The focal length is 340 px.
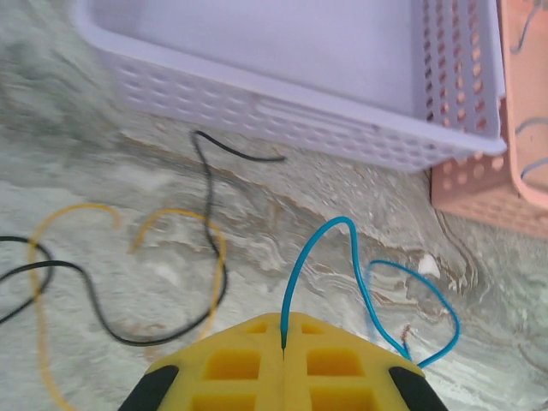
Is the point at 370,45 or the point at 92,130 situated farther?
the point at 370,45

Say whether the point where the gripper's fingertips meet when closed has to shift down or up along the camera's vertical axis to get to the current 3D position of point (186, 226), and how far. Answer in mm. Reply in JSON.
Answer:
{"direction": "up", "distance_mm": 22}

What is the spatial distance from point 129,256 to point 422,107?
26.0cm

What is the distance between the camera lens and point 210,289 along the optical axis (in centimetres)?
21.6

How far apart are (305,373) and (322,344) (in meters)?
0.011

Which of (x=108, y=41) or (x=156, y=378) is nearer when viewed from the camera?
(x=156, y=378)

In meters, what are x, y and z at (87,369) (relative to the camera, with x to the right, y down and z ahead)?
(-0.106, 0.091, 0.186)

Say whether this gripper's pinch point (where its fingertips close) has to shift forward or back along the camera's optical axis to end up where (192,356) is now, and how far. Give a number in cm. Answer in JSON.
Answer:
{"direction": "back", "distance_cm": 2.5}

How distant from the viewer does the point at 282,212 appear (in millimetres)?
243

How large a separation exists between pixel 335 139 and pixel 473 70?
0.388 feet

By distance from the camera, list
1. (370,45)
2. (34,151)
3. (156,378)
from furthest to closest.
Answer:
(370,45)
(34,151)
(156,378)

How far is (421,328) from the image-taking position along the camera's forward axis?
0.255 metres

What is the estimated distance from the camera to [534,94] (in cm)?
36.1

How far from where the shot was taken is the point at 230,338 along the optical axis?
0.075m

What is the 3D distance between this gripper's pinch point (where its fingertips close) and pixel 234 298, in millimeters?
132

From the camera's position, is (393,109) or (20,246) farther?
(393,109)

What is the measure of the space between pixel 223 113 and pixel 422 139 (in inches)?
4.76

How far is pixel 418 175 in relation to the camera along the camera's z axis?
29.0cm

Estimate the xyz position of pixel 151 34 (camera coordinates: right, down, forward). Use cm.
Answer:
(-9.2, -12.5, 24.2)

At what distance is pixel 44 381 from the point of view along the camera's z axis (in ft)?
0.587

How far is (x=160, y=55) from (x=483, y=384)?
31.8 centimetres

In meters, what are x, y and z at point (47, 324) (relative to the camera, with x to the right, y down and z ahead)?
(-0.128, 0.066, 0.185)

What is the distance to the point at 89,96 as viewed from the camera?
0.727 feet

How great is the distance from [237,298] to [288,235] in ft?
0.186

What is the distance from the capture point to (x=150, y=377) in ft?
0.198

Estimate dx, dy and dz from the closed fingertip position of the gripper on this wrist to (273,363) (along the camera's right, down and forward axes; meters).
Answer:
(-0.002, -0.005, -0.028)

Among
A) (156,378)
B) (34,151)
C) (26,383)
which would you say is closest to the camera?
(156,378)
